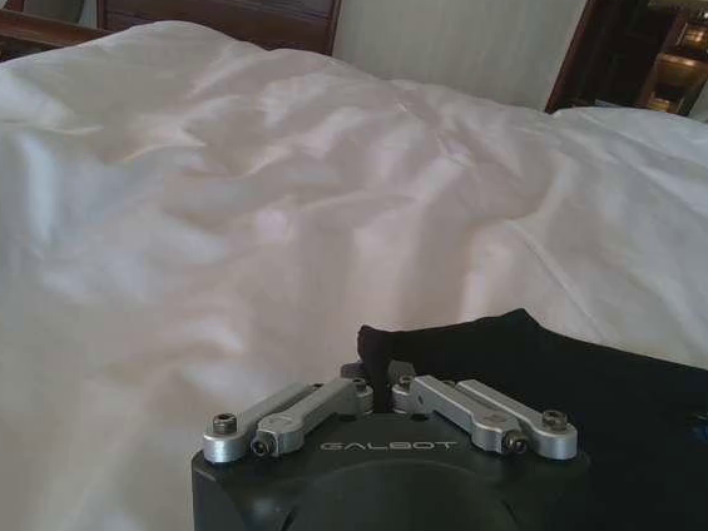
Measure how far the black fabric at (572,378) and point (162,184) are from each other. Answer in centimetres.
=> 26.8 centimetres
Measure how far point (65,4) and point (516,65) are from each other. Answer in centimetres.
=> 261.3 centimetres
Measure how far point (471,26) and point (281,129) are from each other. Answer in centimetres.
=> 295.0 centimetres
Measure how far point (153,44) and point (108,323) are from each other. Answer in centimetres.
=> 67.9 centimetres
